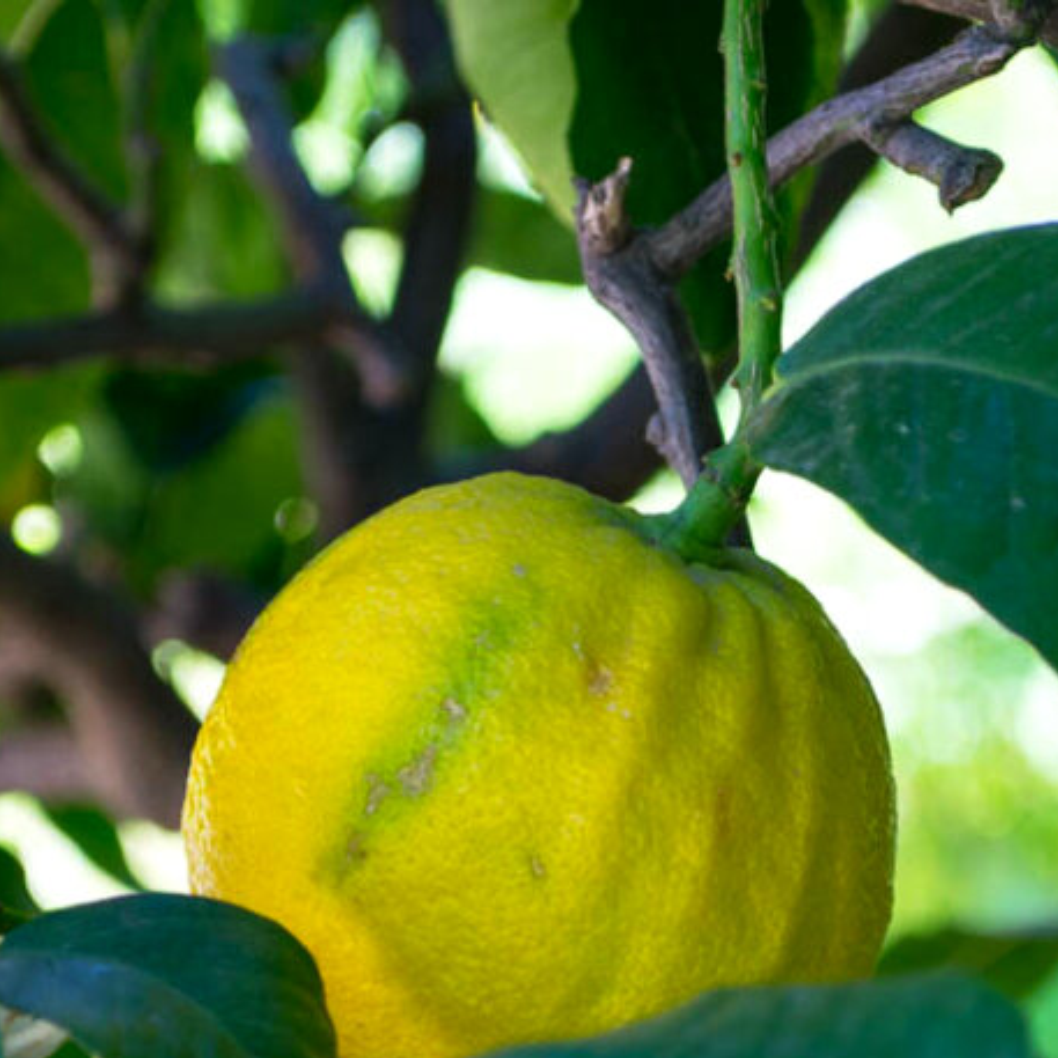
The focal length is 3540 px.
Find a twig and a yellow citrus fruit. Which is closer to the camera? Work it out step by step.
Twig: at (850, 128), depth ≈ 46.8 cm
Yellow citrus fruit: at (545, 774), depth ≈ 41.0 cm
Comparison: 41.0 < 46.8
Closer to the camera: yellow citrus fruit
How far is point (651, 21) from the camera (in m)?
0.544
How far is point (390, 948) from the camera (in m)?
0.419
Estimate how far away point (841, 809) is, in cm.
43.0
